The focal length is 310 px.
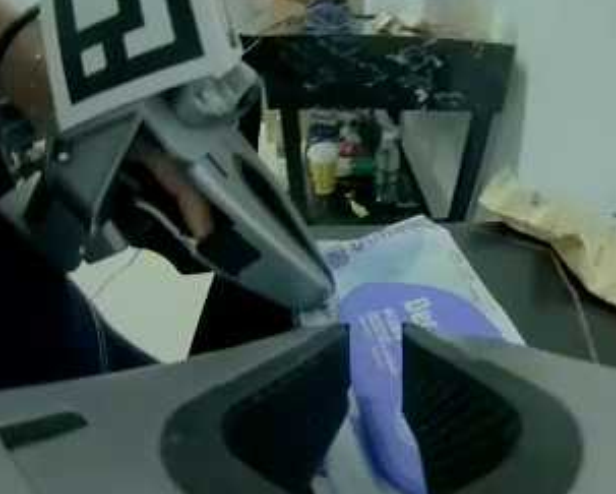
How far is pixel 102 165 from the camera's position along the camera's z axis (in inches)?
3.86

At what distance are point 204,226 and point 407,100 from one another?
54.0 cm

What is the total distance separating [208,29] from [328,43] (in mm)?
490

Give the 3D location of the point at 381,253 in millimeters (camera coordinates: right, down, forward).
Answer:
(44, 4, 185)

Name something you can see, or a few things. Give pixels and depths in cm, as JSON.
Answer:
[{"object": "purple lid", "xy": [377, 326], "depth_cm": 15.1}]

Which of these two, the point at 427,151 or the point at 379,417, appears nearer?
the point at 379,417

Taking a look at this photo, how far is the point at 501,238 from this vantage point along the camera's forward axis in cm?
21.2

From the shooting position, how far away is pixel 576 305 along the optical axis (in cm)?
16.1

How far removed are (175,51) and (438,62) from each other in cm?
55.2

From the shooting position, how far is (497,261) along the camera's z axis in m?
0.198

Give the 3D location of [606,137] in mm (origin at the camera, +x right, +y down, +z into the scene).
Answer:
(413, -136, 283)

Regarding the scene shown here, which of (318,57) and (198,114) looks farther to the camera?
(318,57)

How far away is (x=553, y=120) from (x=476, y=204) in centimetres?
34.9

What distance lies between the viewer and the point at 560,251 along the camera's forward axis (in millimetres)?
183

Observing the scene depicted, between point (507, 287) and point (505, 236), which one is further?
point (505, 236)

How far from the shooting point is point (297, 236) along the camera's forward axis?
0.180m

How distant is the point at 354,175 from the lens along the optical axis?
3.089ft

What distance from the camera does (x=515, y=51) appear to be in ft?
1.382
